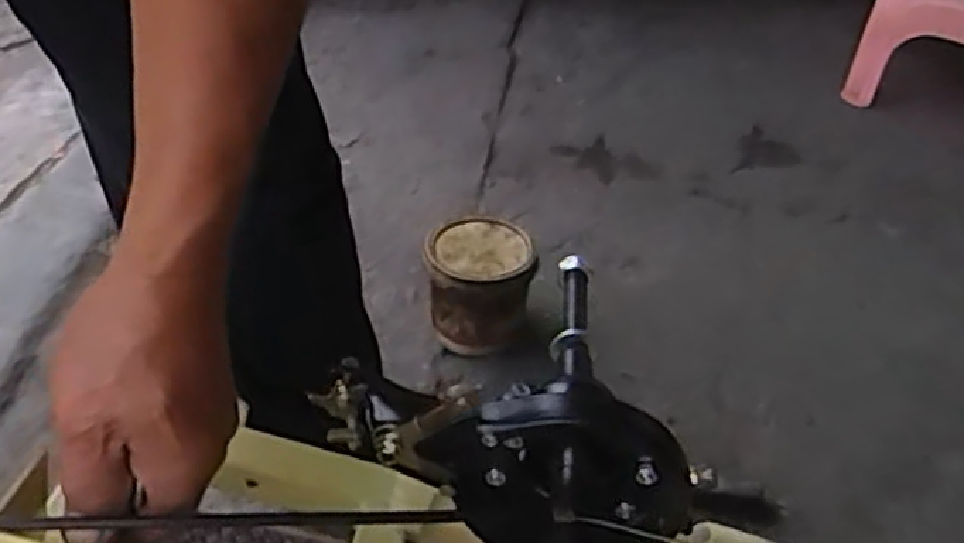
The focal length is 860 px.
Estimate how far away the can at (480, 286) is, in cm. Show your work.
Opposite edges: (478, 216), (478, 356)
Real span ~ 16.0 cm
Span in the image = 356 - 216 = 140 px
Distance from the camera = focal length * real span / span in the image = 860 * 16.0 / 140 = 98.3 cm
